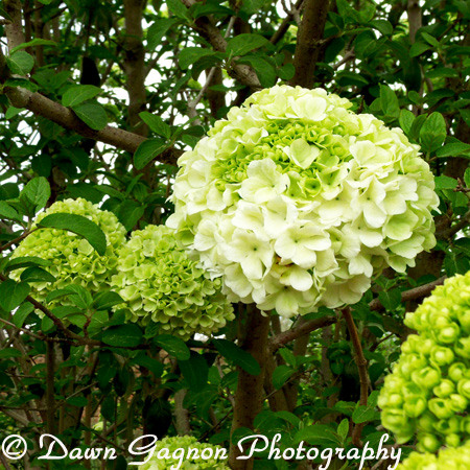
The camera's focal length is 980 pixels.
> Is the round flower ball near (x=303, y=201) small enough across to fit a 8 centimetres opening? Yes or no?
No
> what depth is the dark brown branch near (x=359, y=368) at
A rough figure will do. Write numbers in words.
Sixty-seven centimetres
> Say which is nearer to the lens: the round flower ball near (x=303, y=201) or the green leaf near (x=77, y=229).
The round flower ball
